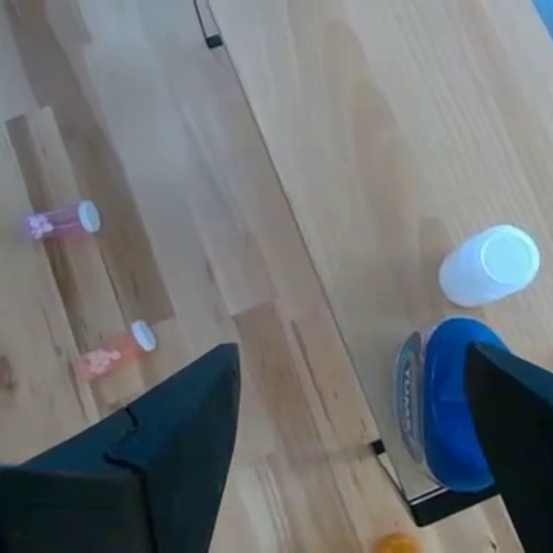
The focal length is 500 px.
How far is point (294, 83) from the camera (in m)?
0.306
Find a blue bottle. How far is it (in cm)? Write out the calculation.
Position in the image: (449, 403)
Endpoints: (438, 484), (455, 317)
Size in the image = √((455 - 438)² + (484 - 317)²) = 168 px
Real size ≈ 6.8 cm
Distance from the camera = focal length · real size / size in the image = 500 · 6.8 / 168 = 20.2 cm
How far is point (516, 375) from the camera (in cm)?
8.7
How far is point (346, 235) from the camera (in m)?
0.292
